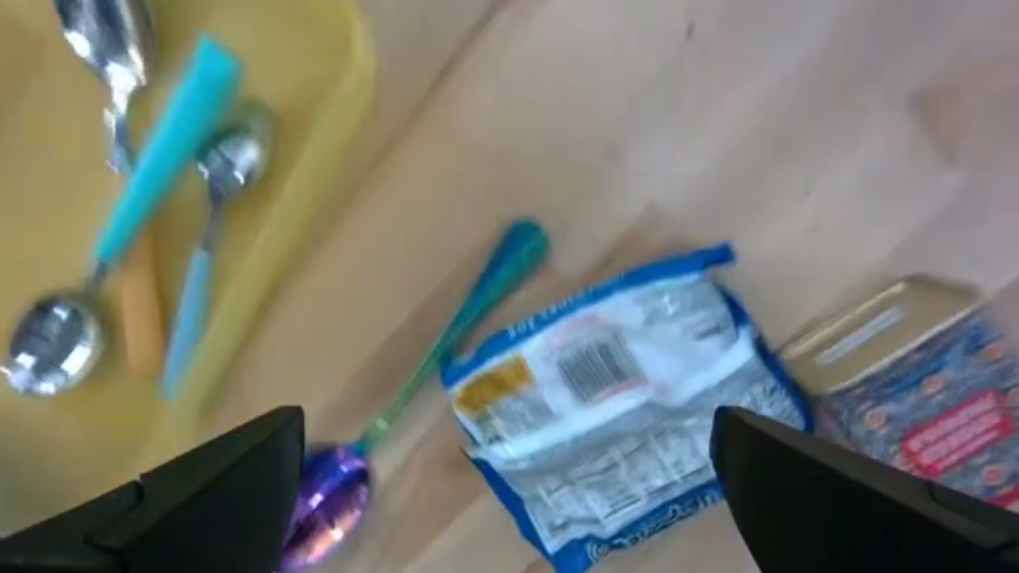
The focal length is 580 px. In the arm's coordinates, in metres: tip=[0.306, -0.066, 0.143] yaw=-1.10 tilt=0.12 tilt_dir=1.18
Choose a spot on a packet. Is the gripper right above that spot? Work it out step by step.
Packet: at (588, 393)
Where the gripper would land: (511, 282)
Error right in the picture ≈ 0.032 m
Error up in the picture ≈ -0.039 m
Picture right, in the arm's axes = (cos(yaw), sin(yaw)) = (cos(-1.10), sin(-1.10)) = (0.454, -0.891)
Picture up, in the arm's axes = (-sin(yaw), cos(yaw)) = (0.891, 0.454)
Move = error right × picture right + error up × picture up = 0.032 × (0.454, -0.891) + (-0.039) × (0.891, 0.454) = (-0.020, -0.046) m
New position = tip + move = (0.306, -0.066) + (-0.020, -0.046) = (0.286, -0.112) m
Length of the move = √((-0.020)² + (-0.046)²) = 0.050 m
Lined up (within 0.02 m)? 0.050 ≥ 0.02, so no
